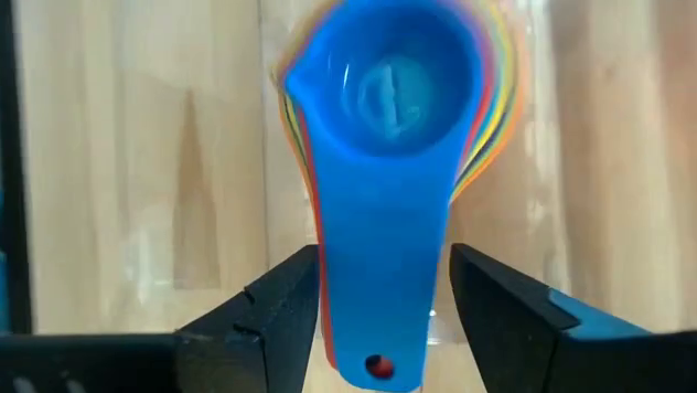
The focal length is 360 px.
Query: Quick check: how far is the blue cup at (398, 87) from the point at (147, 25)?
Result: Best guess: 19.3 cm.
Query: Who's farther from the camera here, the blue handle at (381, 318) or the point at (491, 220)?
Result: The point at (491, 220) is farther.
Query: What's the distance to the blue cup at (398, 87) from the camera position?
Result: 10.1 cm or so.
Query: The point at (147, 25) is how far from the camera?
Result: Depth: 21.8 cm.
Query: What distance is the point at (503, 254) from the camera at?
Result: Its depth is about 17.0 cm.
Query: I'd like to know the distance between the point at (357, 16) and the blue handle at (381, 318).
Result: Straight line: 8.5 cm.
